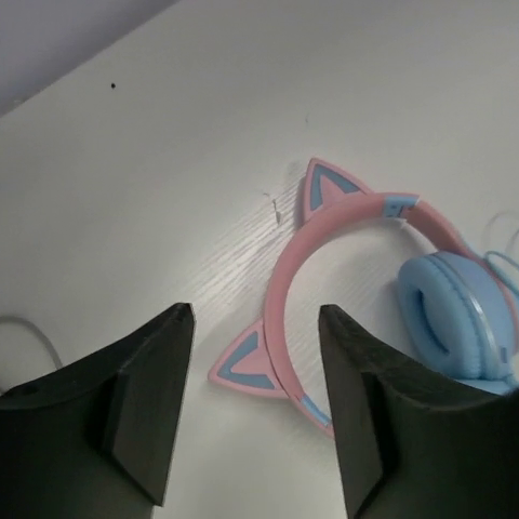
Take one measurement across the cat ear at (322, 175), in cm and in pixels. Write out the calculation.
True span ≈ 3.7 cm
Edge pixels: (315, 158), (335, 202)
Span in the image = √((335 - 315)² + (202 - 158)²) = 48 px
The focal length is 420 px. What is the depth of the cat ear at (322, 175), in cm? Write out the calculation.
Depth = focal length × true span / span in the image = 420 × 3.7 / 48 = 32.4 cm
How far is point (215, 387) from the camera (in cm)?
28.8
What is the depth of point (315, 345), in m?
0.301
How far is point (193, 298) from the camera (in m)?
0.298
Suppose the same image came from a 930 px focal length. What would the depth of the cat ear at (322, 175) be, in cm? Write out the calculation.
Depth = focal length × true span / span in the image = 930 × 3.7 / 48 = 71.7 cm
